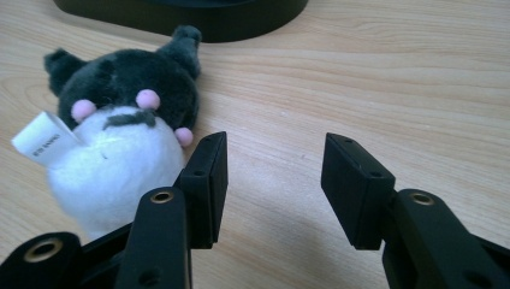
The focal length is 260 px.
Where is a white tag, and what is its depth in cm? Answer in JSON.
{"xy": [47, 139], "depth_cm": 9.2}
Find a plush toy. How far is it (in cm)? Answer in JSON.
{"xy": [126, 93], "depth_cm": 12.4}
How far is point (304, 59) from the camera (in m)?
0.19
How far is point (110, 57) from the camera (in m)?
0.14
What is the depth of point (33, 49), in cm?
23.5
